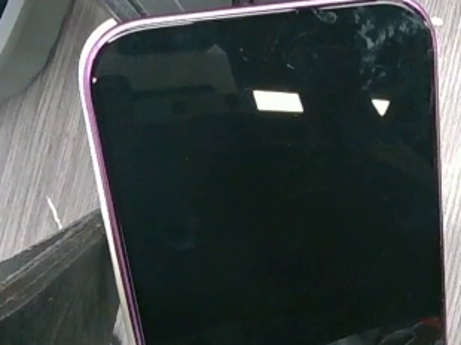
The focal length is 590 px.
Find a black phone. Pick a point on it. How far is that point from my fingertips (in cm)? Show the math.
Where the fingertips would meet: at (299, 225), depth: about 14.9 cm
Black phone: at (262, 136), depth: about 11.2 cm
Ahead = object depth - fingertip depth = 11.2 - 14.9 = -3.7 cm
Right of the fingertips: about -0.6 cm
Down from the fingertips: about -2.2 cm
Total distance = sqrt(ahead^2 + right^2 + down^2) = sqrt((-3.7)^2 + (-0.6)^2 + (-2.2)^2) = 4.3 cm
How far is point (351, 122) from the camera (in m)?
0.12
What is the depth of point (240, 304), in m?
0.12
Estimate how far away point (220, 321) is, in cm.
11.6
